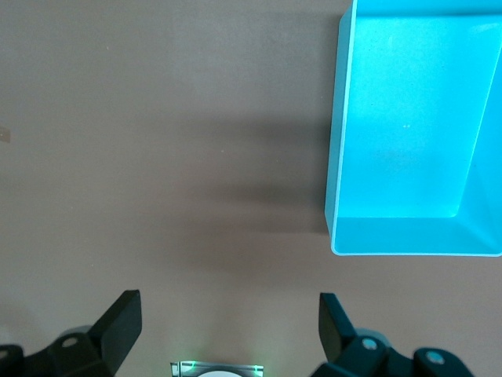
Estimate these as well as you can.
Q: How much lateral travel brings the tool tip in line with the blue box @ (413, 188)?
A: Approximately 27.6 centimeters right.
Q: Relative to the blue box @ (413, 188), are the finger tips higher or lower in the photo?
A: In the photo, the finger tips appear lower than the blue box @ (413, 188).
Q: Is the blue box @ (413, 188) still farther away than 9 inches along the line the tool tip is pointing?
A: yes
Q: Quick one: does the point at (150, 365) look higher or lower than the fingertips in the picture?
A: The point at (150, 365) is lower in the picture.
